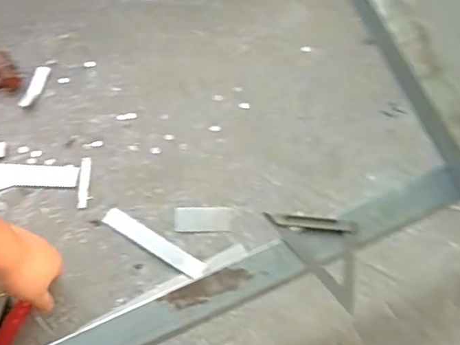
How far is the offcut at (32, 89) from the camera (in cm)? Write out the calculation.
Endpoints: (46, 66), (24, 107)
True size ≈ 14.2 cm
Apparent size = √((46 - 24)² + (107 - 66)²) = 47 px
Focal length ≈ 510 px
Depth = focal length × true size / apparent size = 510 × 14.2 / 47 = 154.1 cm
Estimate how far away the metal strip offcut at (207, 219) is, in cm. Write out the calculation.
Endpoints: (174, 219), (233, 218)
True size ≈ 16.4 cm
Apparent size = √((233 - 174)² + (219 - 218)²) = 59 px
Depth = focal length × true size / apparent size = 510 × 16.4 / 59 = 141.8 cm
